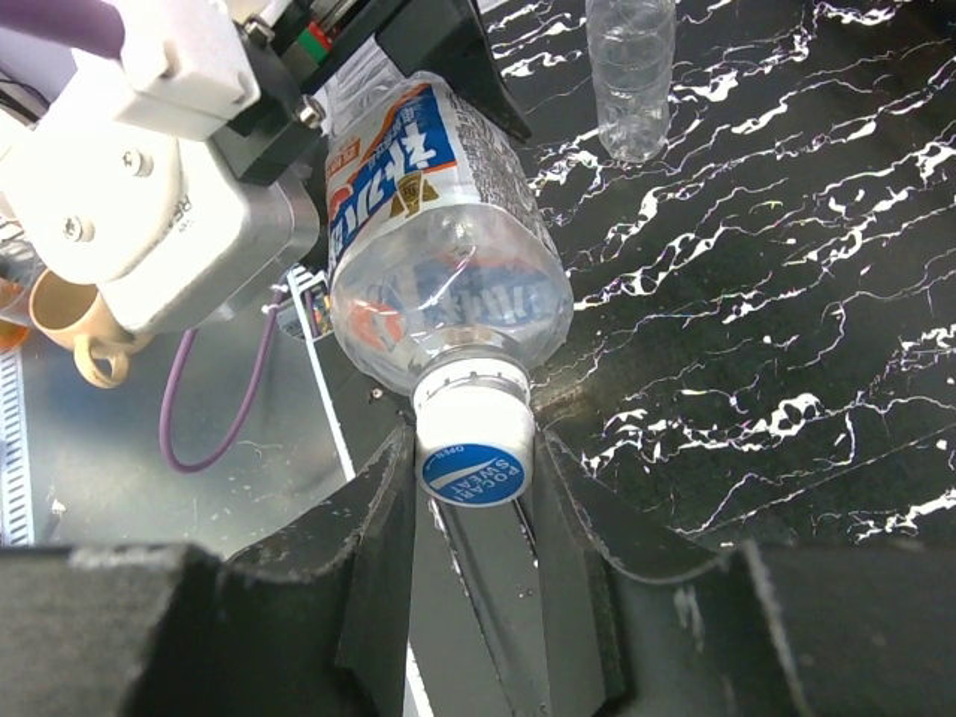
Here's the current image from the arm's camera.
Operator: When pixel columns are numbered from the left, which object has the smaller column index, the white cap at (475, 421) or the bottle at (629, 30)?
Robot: the white cap
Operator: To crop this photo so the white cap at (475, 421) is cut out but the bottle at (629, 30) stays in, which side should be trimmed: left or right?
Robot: left
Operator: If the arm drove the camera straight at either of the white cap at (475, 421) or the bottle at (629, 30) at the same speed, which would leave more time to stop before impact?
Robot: the bottle
